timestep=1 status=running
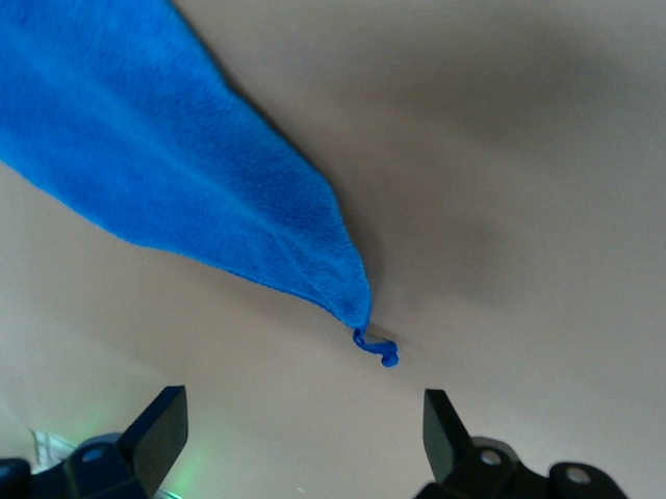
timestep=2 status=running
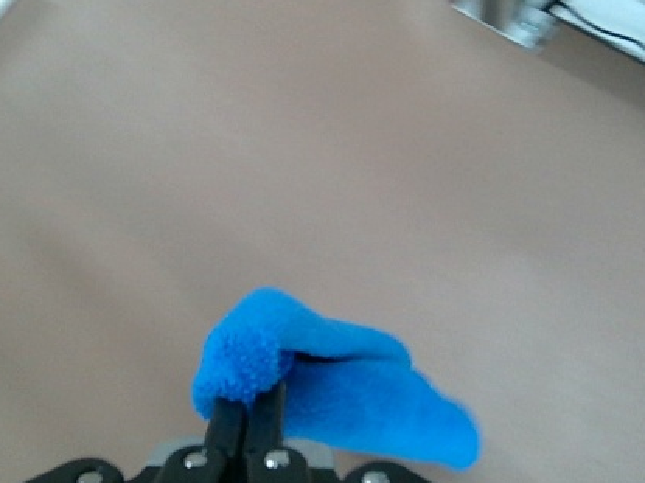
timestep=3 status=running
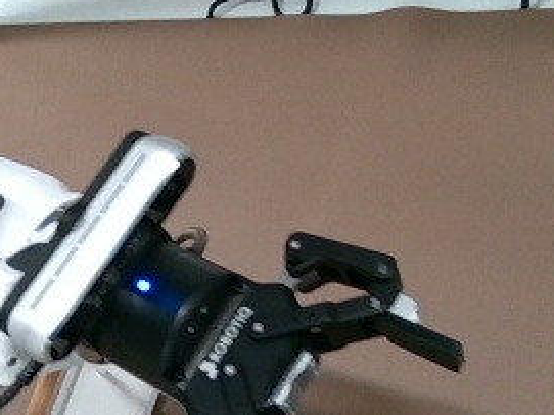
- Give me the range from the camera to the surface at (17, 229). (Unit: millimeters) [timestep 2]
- Approximately 620 millimeters
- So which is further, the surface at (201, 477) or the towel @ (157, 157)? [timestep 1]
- The surface at (201, 477)
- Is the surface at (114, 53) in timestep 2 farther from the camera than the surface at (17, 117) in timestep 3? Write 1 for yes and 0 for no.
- 0
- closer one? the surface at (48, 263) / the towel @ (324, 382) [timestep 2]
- The towel @ (324, 382)
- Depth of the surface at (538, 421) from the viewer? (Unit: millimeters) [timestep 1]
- Approximately 246 millimeters
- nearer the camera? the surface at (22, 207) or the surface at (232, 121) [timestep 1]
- The surface at (232, 121)
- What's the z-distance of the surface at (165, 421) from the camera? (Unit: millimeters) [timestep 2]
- Approximately 536 millimeters
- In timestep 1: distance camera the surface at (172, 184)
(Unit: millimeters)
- Approximately 216 millimeters
